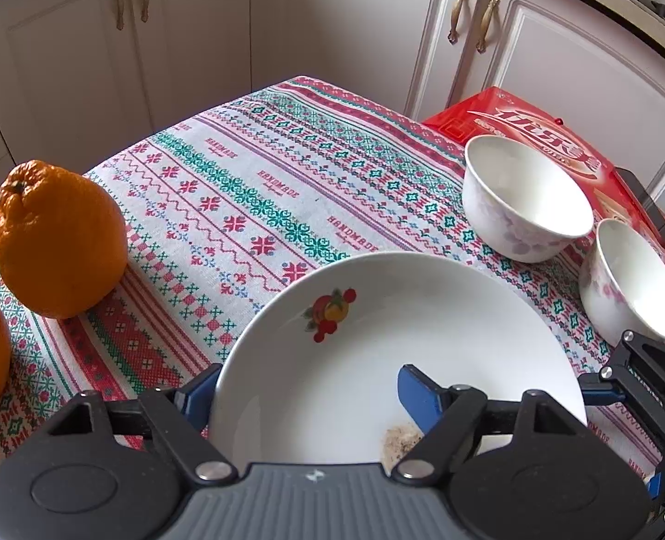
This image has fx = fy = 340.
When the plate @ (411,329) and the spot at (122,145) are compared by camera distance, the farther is the spot at (122,145).
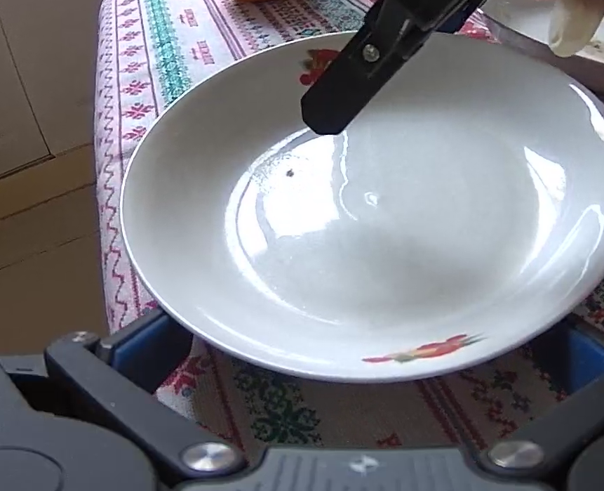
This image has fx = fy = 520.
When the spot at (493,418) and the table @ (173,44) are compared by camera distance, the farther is the table @ (173,44).
